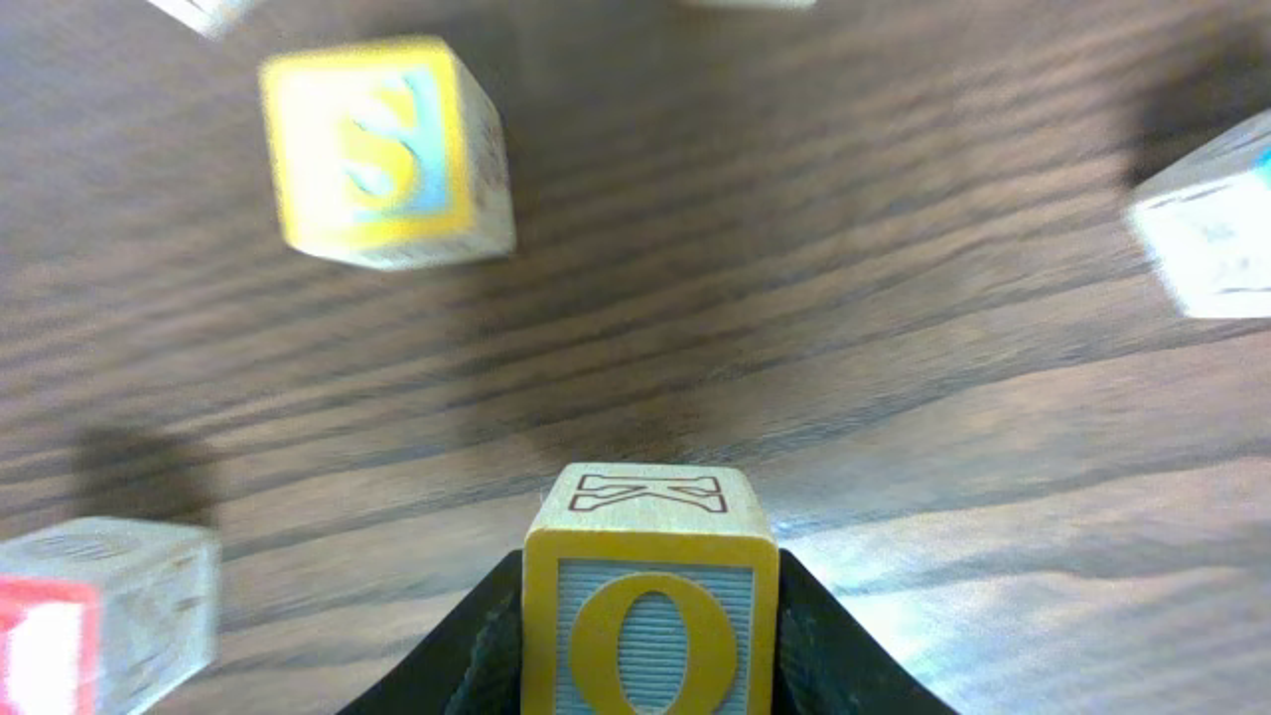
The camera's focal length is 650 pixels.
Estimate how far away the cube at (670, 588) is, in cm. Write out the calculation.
Physical size ≈ 3.0 cm
Edges: (523, 588), (777, 588)
Size in the image = 777 - 523 = 254 px
Depth = focal length · physical size / size in the image = 650 · 3.0 / 254 = 7.7 cm
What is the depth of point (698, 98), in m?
0.13
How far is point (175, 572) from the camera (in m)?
0.12
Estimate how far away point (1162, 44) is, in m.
0.13
